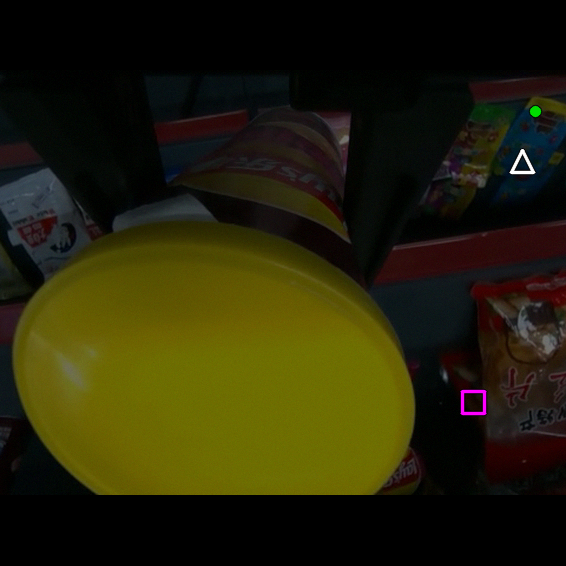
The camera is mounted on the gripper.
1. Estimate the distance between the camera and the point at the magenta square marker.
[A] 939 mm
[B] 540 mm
B
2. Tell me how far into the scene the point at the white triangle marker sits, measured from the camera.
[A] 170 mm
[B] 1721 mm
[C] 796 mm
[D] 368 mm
C
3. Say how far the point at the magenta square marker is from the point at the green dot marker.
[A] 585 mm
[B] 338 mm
A
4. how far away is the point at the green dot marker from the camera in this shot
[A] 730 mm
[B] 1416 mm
A
